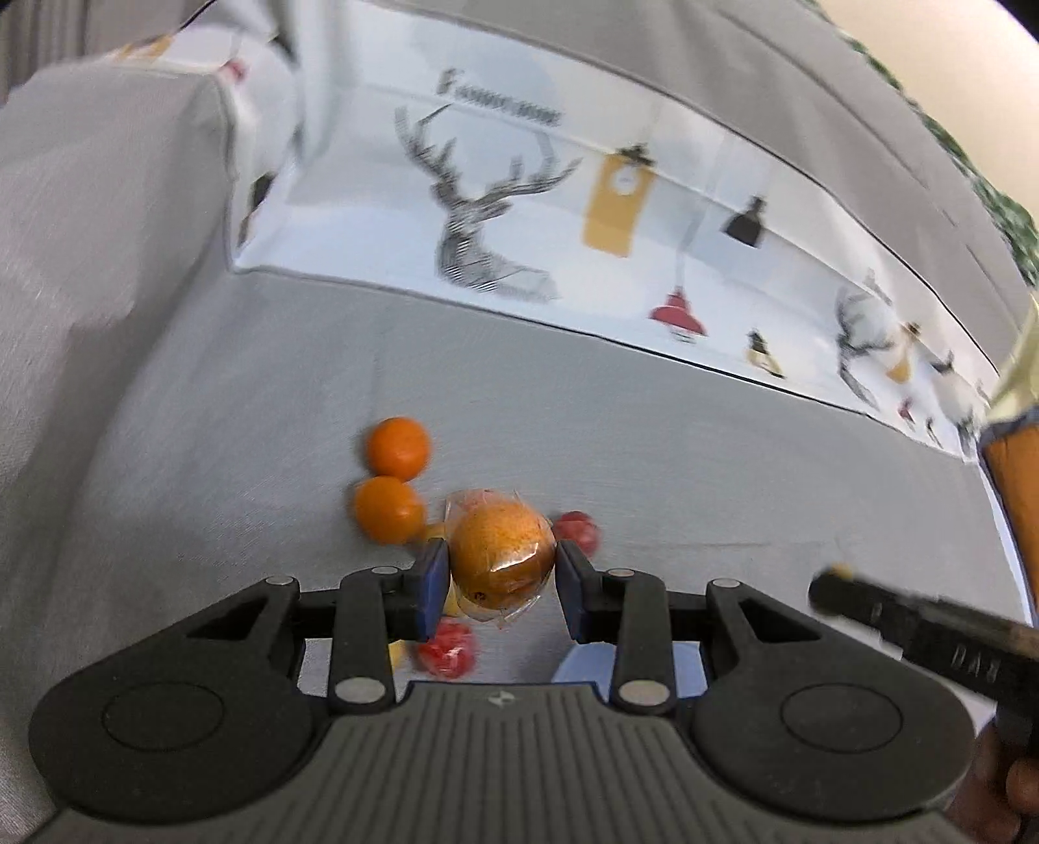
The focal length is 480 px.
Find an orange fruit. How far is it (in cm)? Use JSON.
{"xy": [398, 449], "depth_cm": 27.8}
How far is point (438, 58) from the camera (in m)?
0.357
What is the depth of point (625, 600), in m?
0.089
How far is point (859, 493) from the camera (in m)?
0.478
